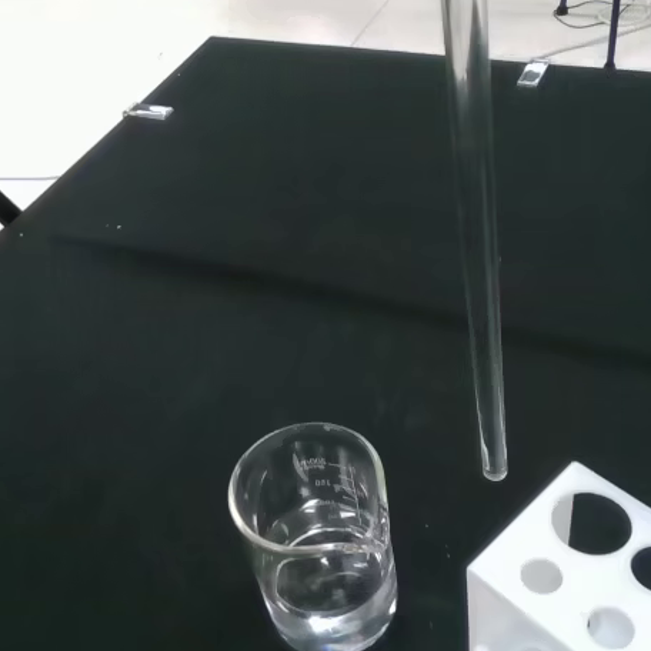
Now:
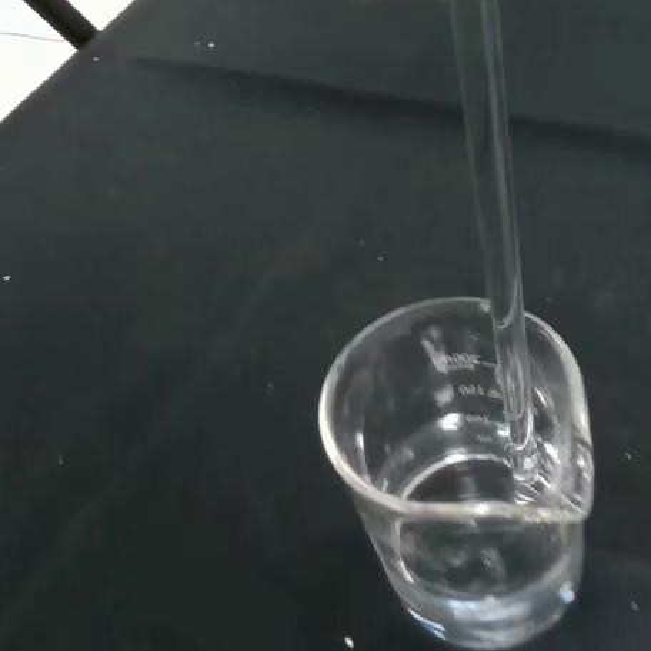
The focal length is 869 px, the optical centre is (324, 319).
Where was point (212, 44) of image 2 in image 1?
[119, 226]
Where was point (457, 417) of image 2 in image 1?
[314, 502]
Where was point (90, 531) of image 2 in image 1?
[46, 604]
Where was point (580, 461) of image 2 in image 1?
[382, 520]
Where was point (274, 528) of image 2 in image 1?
[187, 592]
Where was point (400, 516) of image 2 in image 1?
[280, 557]
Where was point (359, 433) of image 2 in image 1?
[254, 512]
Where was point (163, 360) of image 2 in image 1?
[95, 474]
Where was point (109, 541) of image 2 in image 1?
[61, 610]
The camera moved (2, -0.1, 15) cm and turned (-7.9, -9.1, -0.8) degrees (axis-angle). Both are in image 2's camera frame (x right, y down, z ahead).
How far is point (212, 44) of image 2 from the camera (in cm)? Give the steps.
Match in image 1: (119, 226)
Lens distortion: small
With the camera's turn undone = (119, 226) rotated by (7.9, 9.1, 0.8) degrees = (260, 104)
Shift in y = 104 - 44 = 60 px
Pixels from centre = 104 - 319 = -215 px
Depth = (focal length * move down - pixels from centre * move ahead) / shift = (869 * (-0.1) - (-215) * 15) / 60 = (-86.9 - (-3225)) / 60 = 3138.1 / 60 = 52.3 cm
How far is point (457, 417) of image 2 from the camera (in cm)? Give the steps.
Match in image 1: (314, 502)
Lens distortion: small
With the camera's turn undone = (314, 502) rotated by (7.9, 9.1, 0.8) degrees = (450, 381)
Shift in y = 381 - 417 = -36 px
Pixels from centre = 381 - 319 = 62 px
Depth = (focal length * move down - pixels from centre * move ahead) / shift = (869 * (-0.1) - 62 * 15) / (-36) = (-86.9 - 930) / (-36) = -1016.9 / (-36) = 28.2 cm
